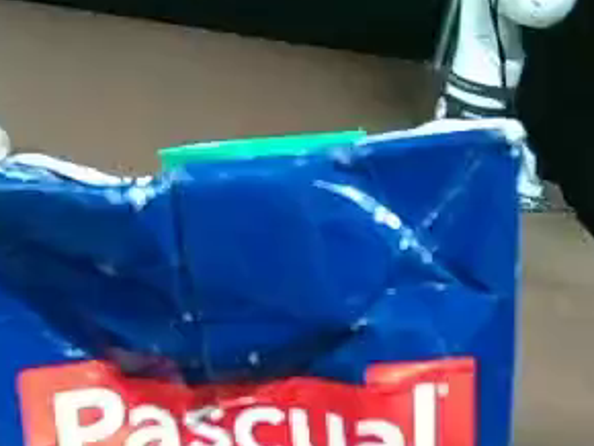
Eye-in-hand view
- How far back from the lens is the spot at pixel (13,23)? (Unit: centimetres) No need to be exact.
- 164 cm.
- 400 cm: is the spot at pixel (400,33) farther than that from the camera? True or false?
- False.
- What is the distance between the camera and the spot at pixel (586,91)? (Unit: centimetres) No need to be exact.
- 132 cm.
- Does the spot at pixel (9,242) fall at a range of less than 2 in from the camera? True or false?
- False.
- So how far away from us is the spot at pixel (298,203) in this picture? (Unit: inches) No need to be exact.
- 3 in.
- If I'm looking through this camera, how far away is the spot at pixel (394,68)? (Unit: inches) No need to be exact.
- 72 in.
